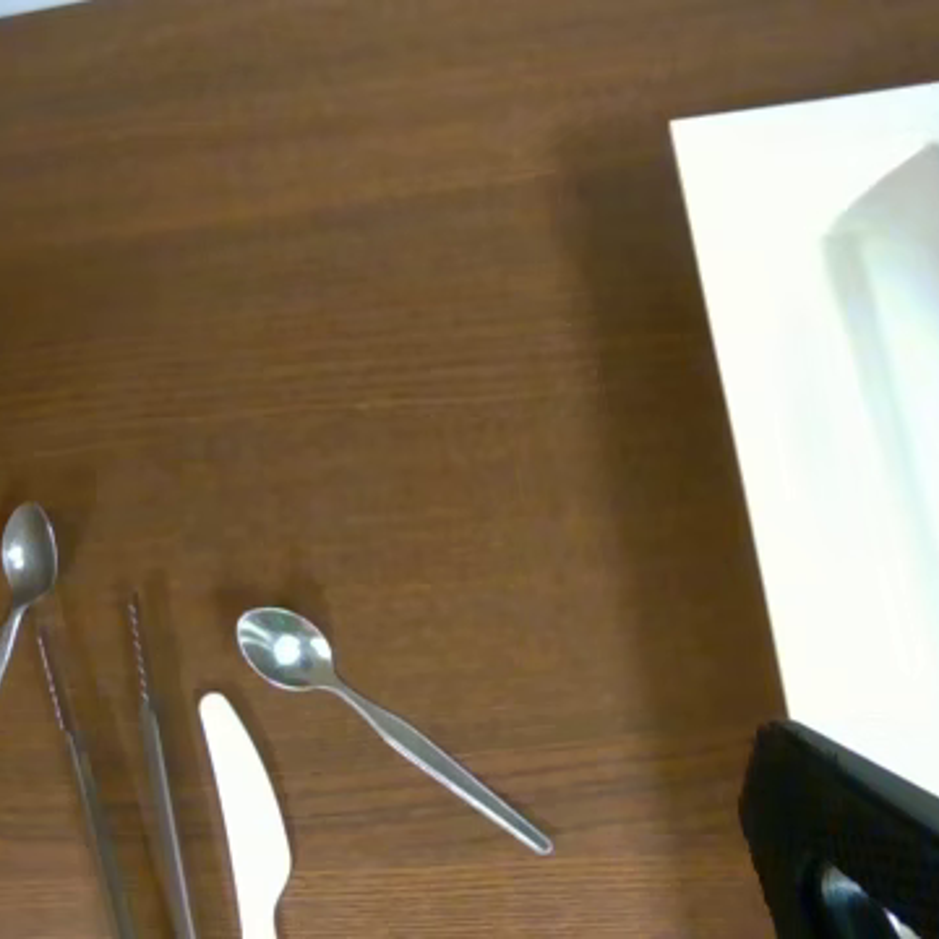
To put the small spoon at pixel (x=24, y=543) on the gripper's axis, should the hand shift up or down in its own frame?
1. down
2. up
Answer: 1
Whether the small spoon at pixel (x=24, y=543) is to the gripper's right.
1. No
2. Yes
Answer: 1
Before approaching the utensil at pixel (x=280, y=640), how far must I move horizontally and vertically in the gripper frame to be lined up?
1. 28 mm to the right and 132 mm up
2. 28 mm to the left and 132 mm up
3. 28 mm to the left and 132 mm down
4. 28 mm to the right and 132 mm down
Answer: 3
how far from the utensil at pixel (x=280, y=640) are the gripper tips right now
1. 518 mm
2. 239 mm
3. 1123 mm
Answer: 2
